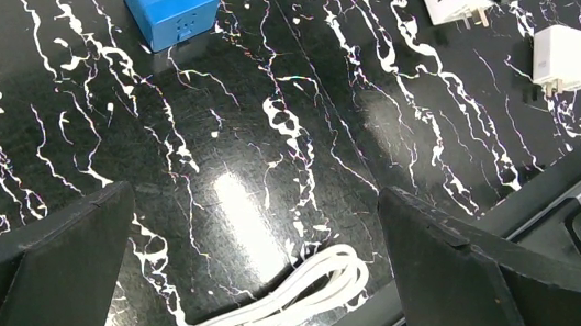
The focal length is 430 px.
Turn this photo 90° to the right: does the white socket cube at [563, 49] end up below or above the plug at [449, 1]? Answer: below
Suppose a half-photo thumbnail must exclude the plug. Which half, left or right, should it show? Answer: left
